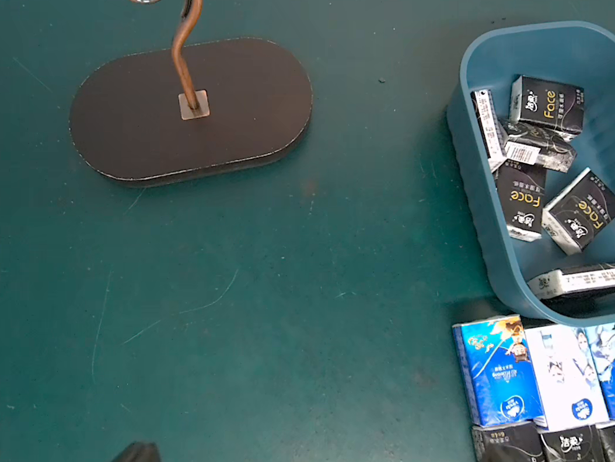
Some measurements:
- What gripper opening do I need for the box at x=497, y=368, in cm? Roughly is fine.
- 5 centimeters
